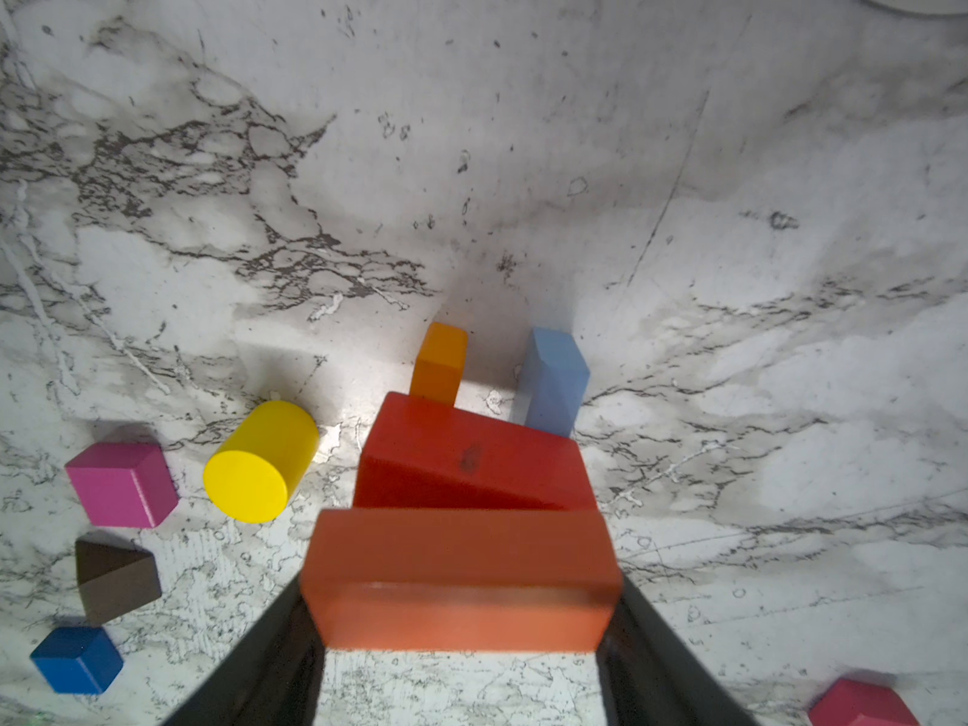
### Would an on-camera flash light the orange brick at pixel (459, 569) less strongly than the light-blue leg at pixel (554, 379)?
No.

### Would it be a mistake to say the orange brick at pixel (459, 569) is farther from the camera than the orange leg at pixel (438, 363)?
Yes.

